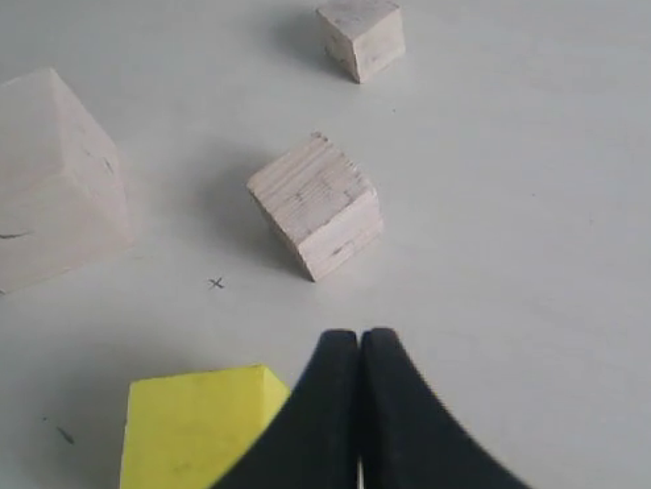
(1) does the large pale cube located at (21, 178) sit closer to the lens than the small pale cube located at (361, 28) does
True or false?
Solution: True.
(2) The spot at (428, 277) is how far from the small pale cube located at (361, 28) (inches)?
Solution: approx 6.2 inches
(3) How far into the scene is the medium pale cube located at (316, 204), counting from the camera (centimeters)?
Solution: The medium pale cube located at (316, 204) sits about 32.4 centimeters away.
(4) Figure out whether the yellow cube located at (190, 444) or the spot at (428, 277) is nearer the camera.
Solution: Pretty sure it's the yellow cube located at (190, 444).
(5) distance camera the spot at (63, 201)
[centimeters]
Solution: Its depth is about 34.4 centimeters.
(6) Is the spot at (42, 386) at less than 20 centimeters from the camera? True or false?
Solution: False.
